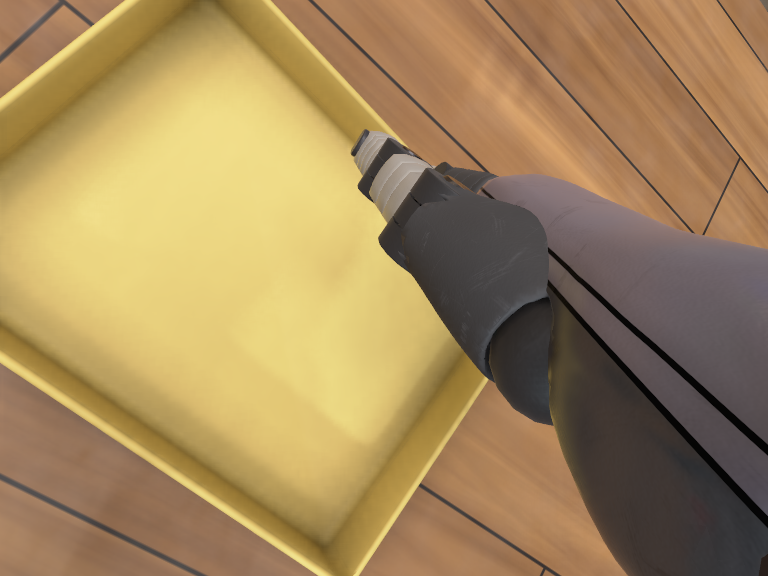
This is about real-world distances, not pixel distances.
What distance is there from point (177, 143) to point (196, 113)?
0.020 m

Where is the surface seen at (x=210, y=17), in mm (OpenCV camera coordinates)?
(-95, -149, 266)

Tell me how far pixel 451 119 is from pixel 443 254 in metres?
0.261

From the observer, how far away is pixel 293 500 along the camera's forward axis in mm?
274

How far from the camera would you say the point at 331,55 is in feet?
0.974

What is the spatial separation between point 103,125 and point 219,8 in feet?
0.296

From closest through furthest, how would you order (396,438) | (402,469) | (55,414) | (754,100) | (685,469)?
1. (685,469)
2. (55,414)
3. (402,469)
4. (396,438)
5. (754,100)

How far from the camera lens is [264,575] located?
271 millimetres

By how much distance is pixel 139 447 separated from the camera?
0.209 m

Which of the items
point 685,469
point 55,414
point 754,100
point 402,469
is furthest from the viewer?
point 754,100

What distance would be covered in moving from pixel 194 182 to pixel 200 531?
7.35 inches

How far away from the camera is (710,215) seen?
430 mm

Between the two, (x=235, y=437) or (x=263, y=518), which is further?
(x=235, y=437)

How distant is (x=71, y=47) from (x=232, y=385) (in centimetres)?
17.3

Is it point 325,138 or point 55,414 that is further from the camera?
point 325,138

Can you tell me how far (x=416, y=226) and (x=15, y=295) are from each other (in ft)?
0.719

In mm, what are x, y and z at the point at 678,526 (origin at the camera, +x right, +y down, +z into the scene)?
(30, 24, 49)

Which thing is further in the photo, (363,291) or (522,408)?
(363,291)

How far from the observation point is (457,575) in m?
0.318

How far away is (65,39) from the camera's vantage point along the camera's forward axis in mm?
242

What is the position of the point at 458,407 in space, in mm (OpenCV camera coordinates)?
(43, 68, 277)

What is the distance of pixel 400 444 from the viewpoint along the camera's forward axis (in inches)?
11.63

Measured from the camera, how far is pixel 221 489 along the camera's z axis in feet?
0.776
